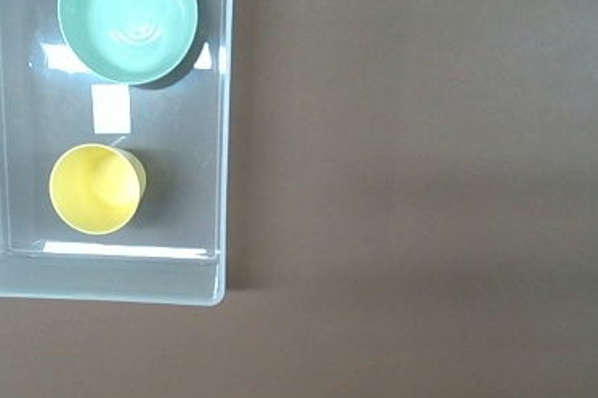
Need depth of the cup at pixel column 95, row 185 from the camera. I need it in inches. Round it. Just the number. 22
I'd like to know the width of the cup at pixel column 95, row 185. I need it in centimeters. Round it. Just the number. 8
